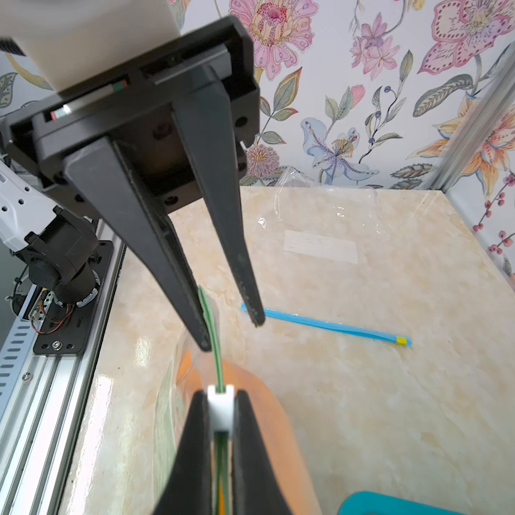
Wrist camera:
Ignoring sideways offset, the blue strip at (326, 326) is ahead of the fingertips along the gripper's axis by 29.2 cm.
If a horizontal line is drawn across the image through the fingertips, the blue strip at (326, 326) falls above it.
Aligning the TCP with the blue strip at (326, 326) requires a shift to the right.
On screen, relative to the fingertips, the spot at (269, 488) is lower.
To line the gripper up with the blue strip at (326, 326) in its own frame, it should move 15.0 cm to the right and 21.8 cm down.
